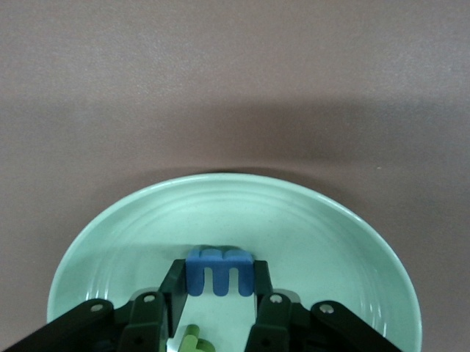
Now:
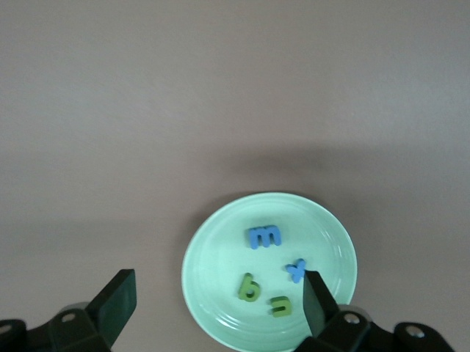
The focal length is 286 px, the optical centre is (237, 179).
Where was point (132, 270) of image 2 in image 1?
on the gripper
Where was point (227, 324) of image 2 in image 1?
out of view
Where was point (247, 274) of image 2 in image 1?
[190, 327]
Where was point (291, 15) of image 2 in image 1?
out of view
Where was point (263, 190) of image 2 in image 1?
[222, 164]
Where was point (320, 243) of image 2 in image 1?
[341, 280]
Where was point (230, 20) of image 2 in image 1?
out of view
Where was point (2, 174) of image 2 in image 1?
out of view
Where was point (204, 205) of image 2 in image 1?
[101, 191]
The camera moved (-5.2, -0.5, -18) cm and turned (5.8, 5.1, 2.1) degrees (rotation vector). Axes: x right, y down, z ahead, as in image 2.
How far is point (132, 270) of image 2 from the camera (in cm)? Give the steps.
In image 1: it moves with the camera, so can't triangulate
Depth ≈ 14.8 cm
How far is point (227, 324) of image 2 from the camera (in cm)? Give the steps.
In image 1: out of view, so can't triangulate
Depth ≈ 34.7 cm
